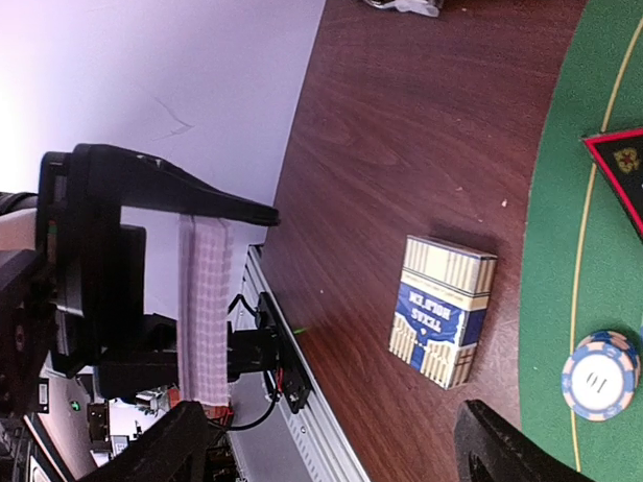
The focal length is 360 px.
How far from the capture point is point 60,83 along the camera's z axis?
0.38 m

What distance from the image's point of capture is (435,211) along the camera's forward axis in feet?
0.82

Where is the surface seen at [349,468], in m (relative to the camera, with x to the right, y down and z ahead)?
(0.030, 0.249, 0.332)

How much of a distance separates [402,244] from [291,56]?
0.36 m

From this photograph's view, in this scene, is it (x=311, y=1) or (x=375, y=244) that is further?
(x=311, y=1)

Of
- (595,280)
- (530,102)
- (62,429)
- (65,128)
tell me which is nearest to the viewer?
(595,280)

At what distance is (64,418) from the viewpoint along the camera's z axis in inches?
125.28

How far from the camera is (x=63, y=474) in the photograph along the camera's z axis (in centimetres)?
298.6

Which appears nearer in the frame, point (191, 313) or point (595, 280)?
point (191, 313)

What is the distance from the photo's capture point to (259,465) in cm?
61.0

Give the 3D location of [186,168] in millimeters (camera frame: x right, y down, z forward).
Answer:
(-215, -115, 528)

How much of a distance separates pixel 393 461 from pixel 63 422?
4788 mm

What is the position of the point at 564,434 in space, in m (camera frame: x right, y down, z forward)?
(0.133, 0.107, 0.143)

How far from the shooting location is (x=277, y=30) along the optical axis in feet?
1.49

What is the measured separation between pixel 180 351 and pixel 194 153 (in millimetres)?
474

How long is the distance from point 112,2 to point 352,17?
331 millimetres

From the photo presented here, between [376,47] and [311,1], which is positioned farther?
[311,1]

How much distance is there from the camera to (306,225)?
0.45 metres

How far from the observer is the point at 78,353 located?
0.437ft

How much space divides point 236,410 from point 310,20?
81.0 cm

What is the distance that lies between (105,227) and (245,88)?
0.42 m

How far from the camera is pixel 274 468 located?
531 mm

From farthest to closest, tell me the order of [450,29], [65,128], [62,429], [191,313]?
[62,429], [65,128], [450,29], [191,313]
